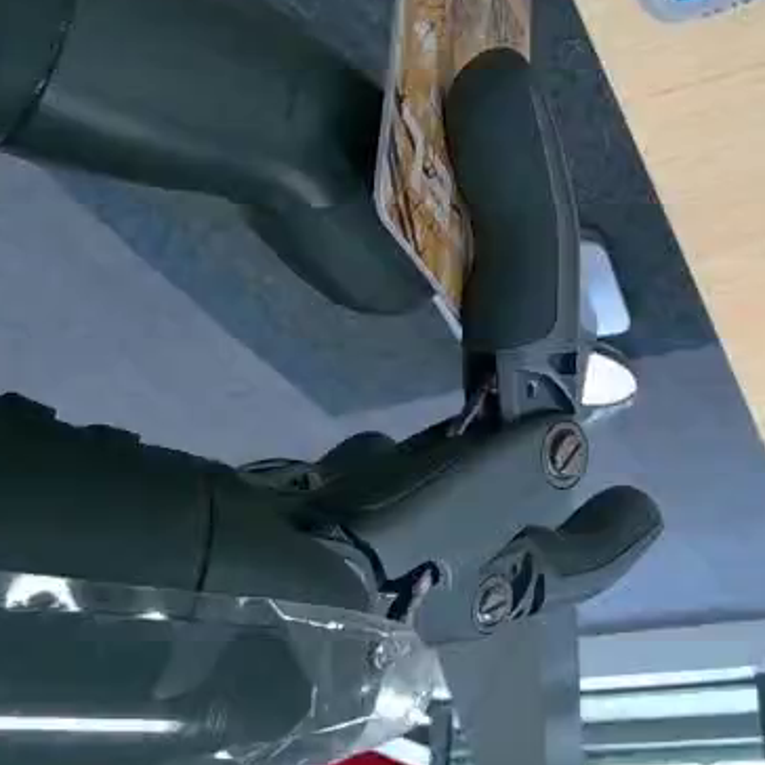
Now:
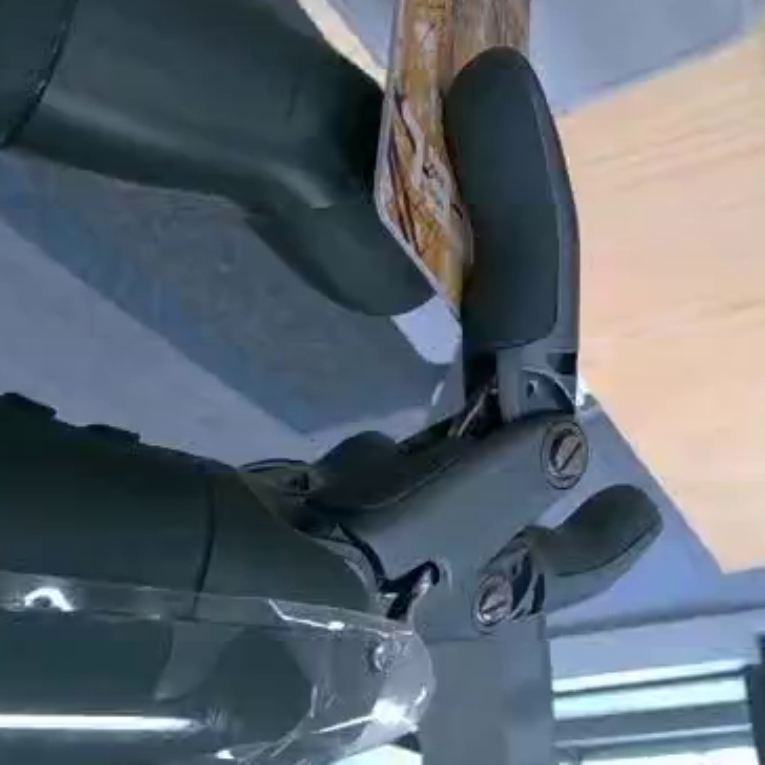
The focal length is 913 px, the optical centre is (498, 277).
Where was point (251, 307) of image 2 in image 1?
[295, 284]
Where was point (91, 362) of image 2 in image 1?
[133, 334]
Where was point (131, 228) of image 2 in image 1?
[184, 199]
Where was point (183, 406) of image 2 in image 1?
[220, 383]
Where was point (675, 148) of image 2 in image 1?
out of view
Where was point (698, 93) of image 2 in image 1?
out of view
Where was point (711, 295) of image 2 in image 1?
out of view
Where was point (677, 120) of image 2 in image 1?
out of view
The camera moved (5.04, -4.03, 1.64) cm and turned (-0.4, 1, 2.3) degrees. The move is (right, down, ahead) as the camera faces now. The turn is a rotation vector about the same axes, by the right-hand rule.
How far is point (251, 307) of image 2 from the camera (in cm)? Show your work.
Match in image 1: (295, 284)
Lens distortion: small
Corrected for the turn = (295, 284) rotated by (0.4, -1, -2.3) degrees = (279, 286)
Parallax in x = 279 - 251 = 28 px
Pixels from centre = 279 - 498 = -219 px
Depth = (focal length * move right - pixels from centre * move ahead) / parallax = (913 * 5.04 - (-219) * 1.64) / 28 = (4601.52 - (-359.16)) / 28 = 4960.68 / 28 = 177.2 cm
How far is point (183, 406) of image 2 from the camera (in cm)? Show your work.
Match in image 1: (220, 383)
Lens distortion: small
Corrected for the turn = (220, 383) rotated by (0.4, -1, -2.3) degrees = (207, 389)
Parallax in x = 207 - 183 = 24 px
Pixels from centre = 207 - 498 = -291 px
Depth = (focal length * move right - pixels from centre * move ahead) / parallax = (913 * 5.04 - (-291) * 1.64) / 24 = (4601.52 - (-477.24)) / 24 = 5078.76 / 24 = 211.6 cm
